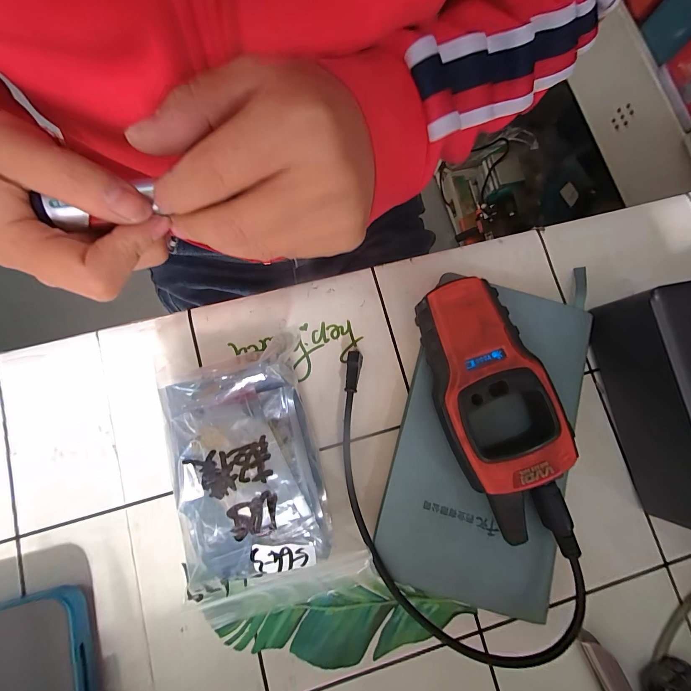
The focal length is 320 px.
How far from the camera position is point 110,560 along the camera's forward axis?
176 mm

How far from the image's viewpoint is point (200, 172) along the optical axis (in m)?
0.110

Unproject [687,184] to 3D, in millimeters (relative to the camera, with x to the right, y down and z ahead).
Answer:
(437, -205, 411)

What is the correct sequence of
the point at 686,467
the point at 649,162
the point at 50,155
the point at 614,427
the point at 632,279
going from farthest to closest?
the point at 649,162
the point at 632,279
the point at 614,427
the point at 686,467
the point at 50,155

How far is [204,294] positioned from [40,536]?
8.92 inches

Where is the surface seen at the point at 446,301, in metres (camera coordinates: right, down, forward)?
(0.054, -0.024, 0.174)

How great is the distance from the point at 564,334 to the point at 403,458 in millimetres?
126

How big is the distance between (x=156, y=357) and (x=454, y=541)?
200 millimetres

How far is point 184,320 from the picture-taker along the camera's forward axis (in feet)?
0.650

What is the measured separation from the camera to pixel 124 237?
135mm

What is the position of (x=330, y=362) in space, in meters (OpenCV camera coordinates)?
(-0.010, 0.010, 0.201)

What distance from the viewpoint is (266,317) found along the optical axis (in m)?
0.202

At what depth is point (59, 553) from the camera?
6.82 inches

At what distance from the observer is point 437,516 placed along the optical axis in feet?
0.574

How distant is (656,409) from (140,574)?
294mm

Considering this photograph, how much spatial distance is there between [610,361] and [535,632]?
0.159 m

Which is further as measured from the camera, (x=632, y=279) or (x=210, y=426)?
(x=632, y=279)

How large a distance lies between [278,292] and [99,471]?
0.146 m

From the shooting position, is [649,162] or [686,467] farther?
[649,162]

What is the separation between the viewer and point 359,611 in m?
0.179

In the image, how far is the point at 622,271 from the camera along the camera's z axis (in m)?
0.227

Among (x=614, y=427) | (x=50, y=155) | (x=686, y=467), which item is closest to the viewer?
(x=50, y=155)

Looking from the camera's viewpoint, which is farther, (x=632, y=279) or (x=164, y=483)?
(x=632, y=279)
